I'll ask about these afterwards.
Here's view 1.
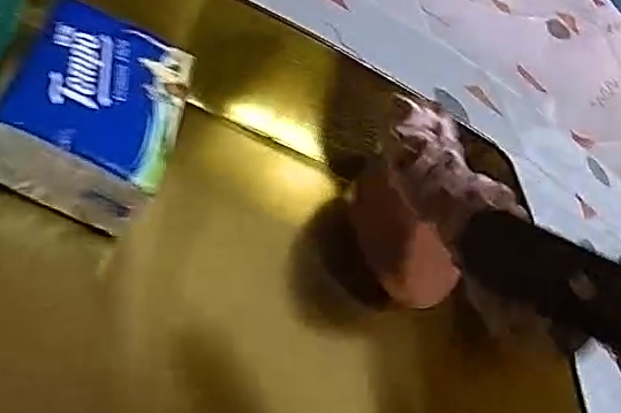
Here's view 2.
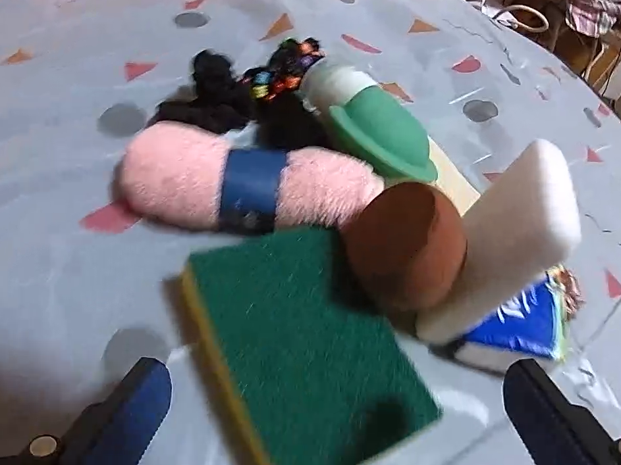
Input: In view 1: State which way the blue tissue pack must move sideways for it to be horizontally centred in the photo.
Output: Right
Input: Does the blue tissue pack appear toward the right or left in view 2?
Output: Right
